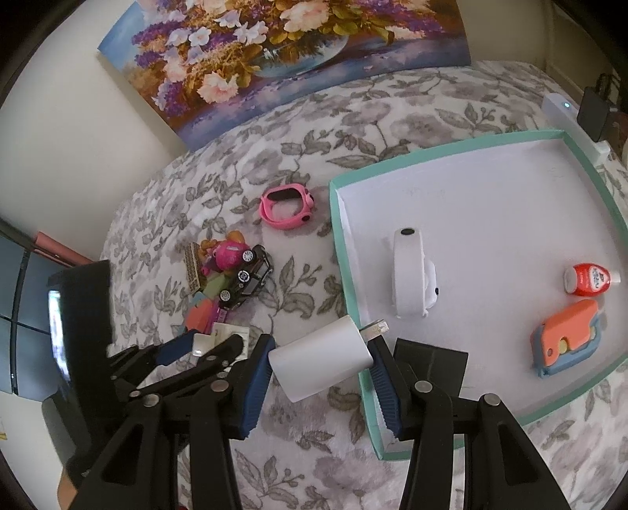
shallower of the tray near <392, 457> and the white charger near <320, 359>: white charger
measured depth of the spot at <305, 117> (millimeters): 304
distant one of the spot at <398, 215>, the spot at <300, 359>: spot at <398, 215>
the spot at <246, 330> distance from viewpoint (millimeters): 223
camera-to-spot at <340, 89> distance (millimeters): 305
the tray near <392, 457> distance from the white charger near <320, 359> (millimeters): 100
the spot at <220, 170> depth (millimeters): 351
